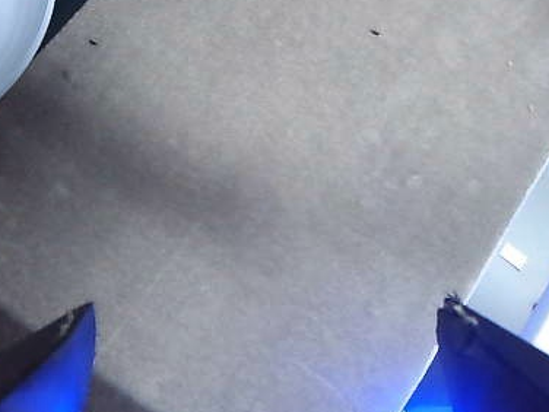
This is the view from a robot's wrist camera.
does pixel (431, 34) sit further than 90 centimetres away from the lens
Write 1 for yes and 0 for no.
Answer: 0
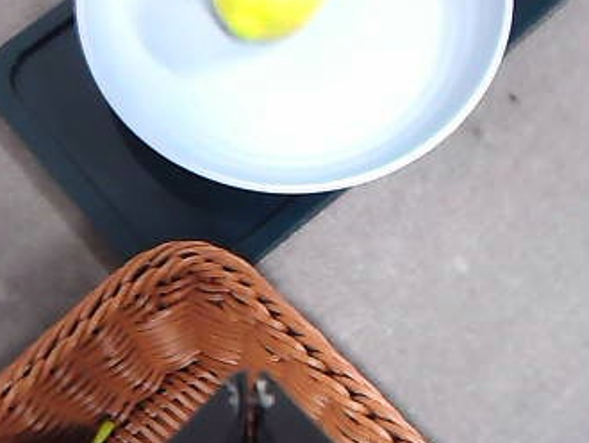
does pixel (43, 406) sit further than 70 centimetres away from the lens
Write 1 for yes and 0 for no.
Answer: 0
